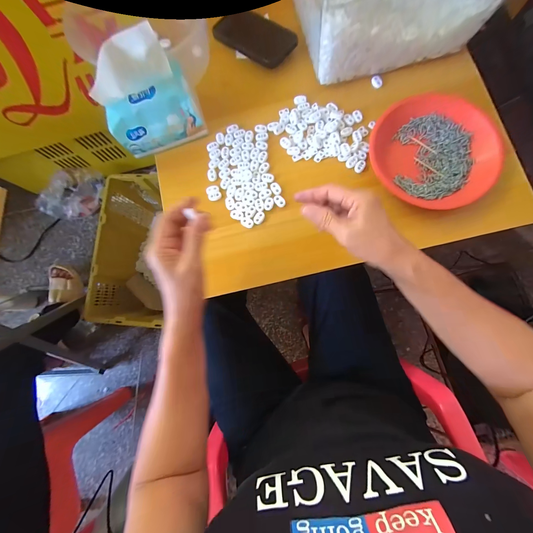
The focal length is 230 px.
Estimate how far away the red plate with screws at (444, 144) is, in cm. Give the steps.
Opposite edges: (368, 151), (504, 151)
Actual span ≈ 22.1 cm
Span in pixels = 504 - 368 = 136 px
Depth = focal length · actual span / span in pixels = 230 · 22.1 / 136 = 37.4 cm
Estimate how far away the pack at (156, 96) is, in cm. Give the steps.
Opposite edges: (146, 20), (146, 156)
Actual span ≈ 21.7 cm
Span in pixels = 156 - 20 = 136 px
Depth = focal length · actual span / span in pixels = 230 · 21.7 / 136 = 36.7 cm
